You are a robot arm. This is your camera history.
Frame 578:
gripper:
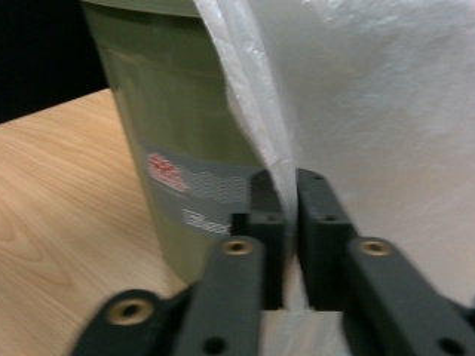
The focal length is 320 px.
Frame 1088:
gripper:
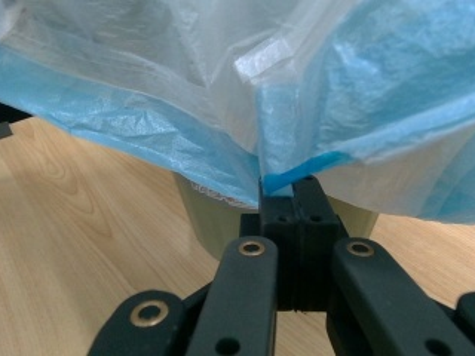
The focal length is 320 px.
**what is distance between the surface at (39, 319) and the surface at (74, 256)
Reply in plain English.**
Close to 0.052 meters.

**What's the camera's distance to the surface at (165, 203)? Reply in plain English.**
Depth: 0.305 meters.

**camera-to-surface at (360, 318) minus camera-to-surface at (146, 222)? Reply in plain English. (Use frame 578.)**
That's about -0.236 meters.

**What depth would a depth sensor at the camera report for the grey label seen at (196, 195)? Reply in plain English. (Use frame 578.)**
Looks like 0.172 meters.

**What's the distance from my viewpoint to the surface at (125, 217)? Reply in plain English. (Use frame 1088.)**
Its depth is about 0.296 meters.

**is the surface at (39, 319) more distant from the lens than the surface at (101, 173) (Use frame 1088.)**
no

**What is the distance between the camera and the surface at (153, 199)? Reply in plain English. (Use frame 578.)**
Its depth is about 0.203 meters.

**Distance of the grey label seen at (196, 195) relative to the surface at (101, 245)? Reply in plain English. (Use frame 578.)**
Roughly 0.147 meters.

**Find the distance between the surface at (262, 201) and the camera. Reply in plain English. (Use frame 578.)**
Close to 0.089 meters.

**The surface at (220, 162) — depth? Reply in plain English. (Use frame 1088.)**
I'd say 0.143 meters.

